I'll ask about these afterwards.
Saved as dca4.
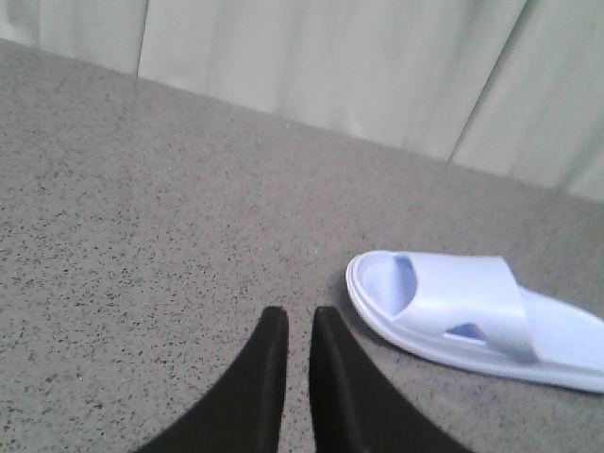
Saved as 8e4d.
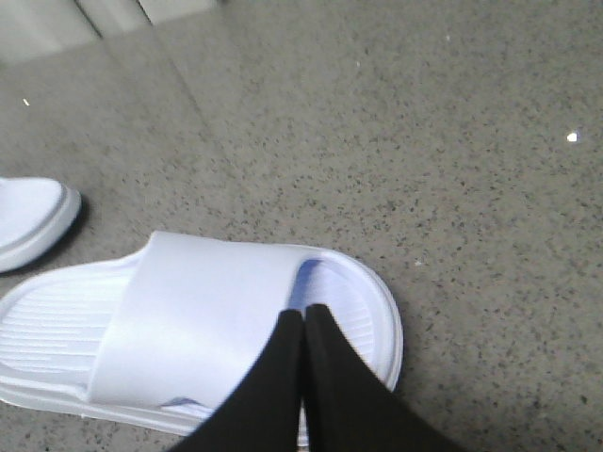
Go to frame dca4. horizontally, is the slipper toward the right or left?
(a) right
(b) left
(a) right
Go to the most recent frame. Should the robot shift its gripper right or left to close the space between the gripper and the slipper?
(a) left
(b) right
(a) left
